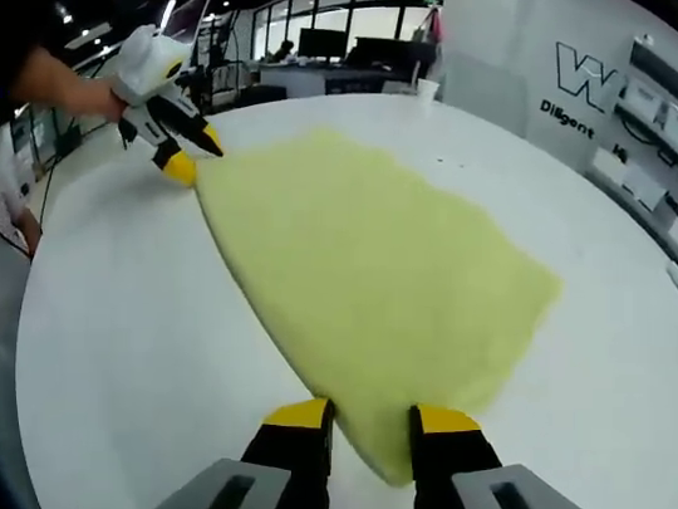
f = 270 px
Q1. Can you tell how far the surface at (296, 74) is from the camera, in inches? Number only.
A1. 75.7

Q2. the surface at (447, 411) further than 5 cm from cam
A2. Yes.

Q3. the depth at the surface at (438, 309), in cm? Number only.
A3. 15.0

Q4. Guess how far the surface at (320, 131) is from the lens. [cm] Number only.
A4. 39.4

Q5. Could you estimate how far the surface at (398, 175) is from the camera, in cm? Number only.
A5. 28.7

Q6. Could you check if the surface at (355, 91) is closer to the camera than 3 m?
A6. Yes.

